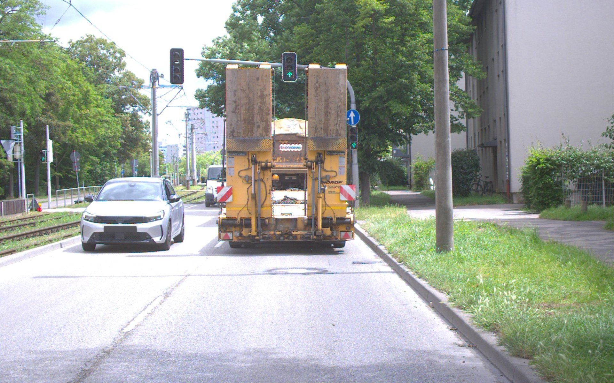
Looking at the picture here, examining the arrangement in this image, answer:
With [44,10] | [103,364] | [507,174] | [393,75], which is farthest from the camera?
[44,10]

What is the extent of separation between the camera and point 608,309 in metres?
10.3

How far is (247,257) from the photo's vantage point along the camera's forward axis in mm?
19822

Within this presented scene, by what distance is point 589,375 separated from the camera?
700 cm

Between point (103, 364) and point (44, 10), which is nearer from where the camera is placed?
point (103, 364)

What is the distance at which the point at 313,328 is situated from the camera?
10693mm

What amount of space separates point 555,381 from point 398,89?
33.1 metres

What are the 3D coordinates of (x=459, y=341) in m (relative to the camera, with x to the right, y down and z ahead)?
(1.39, 1.38, 9.86)

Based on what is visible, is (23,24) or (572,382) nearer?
(572,382)

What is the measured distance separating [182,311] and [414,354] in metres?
3.72

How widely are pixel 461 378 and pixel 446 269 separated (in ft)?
21.0

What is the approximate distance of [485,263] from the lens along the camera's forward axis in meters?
15.4

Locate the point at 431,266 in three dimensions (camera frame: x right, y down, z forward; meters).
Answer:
(1.75, 1.07, 15.07)

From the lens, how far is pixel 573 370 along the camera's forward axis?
694 centimetres

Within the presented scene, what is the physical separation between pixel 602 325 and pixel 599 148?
34.0m

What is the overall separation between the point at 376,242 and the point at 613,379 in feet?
54.7

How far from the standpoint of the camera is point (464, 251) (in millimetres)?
16291

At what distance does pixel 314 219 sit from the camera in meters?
19.8

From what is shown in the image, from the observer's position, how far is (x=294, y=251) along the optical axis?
841 inches

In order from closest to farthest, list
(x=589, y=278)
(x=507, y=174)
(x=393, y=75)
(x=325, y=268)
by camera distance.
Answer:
(x=589, y=278) < (x=325, y=268) < (x=393, y=75) < (x=507, y=174)

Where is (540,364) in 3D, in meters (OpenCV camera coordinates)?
(1.58, 1.18, 7.35)

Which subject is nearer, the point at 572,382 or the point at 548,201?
the point at 572,382

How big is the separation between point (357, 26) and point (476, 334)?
101 ft
